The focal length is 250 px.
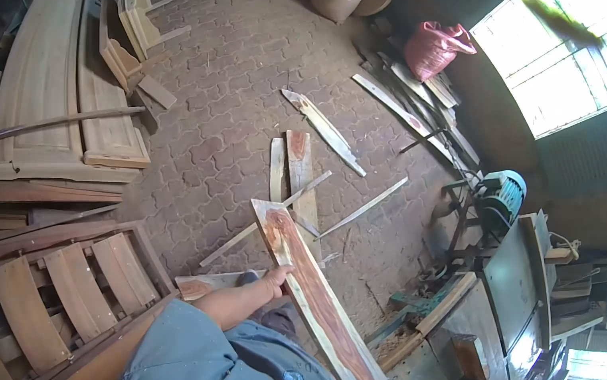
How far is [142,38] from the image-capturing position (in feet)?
4.11

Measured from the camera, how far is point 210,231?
1296 mm

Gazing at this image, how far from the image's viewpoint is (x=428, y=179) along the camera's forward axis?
5.709 ft

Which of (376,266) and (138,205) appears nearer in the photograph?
(138,205)

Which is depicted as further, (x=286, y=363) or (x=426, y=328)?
(x=426, y=328)

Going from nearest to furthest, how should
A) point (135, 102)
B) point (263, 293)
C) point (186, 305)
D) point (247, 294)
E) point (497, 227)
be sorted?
1. point (186, 305)
2. point (247, 294)
3. point (263, 293)
4. point (497, 227)
5. point (135, 102)

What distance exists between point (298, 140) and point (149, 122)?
99.5 cm

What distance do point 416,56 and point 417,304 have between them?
1721 mm

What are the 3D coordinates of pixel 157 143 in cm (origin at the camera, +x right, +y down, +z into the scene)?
(-92.3, -29.6, 133.8)

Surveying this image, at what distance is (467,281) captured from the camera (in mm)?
674

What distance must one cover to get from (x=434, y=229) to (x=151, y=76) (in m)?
2.33

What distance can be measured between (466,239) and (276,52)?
2.15m

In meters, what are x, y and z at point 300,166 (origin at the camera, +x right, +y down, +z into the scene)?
(-0.021, -0.140, 1.458)

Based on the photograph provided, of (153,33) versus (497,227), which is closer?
(497,227)

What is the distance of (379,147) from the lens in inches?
65.21

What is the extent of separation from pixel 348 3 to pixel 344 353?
2344 mm

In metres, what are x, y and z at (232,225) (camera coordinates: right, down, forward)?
(-0.398, 0.195, 1.329)

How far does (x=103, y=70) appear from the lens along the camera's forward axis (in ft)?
3.46

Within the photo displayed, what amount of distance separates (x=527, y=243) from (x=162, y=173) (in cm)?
199.1

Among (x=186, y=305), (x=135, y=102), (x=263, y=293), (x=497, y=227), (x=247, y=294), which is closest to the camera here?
(x=186, y=305)

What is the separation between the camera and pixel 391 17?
1778mm

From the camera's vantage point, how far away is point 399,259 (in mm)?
1532

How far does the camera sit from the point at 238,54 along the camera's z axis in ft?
5.10
